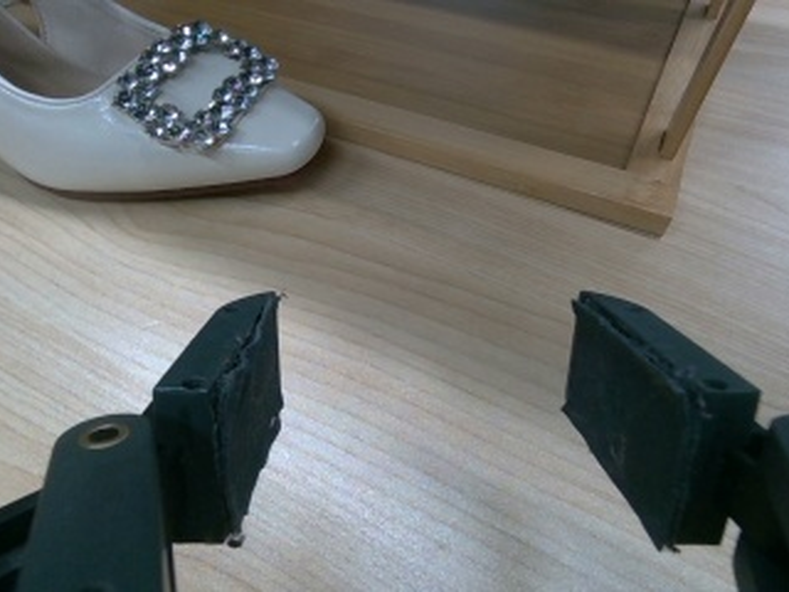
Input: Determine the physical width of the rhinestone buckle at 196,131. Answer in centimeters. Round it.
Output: 4 centimeters
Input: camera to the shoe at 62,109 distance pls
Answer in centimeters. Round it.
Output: 18 centimeters
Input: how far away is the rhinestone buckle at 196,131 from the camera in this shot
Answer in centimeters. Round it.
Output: 18 centimeters
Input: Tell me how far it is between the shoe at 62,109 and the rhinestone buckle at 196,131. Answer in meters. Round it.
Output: 0.05 meters
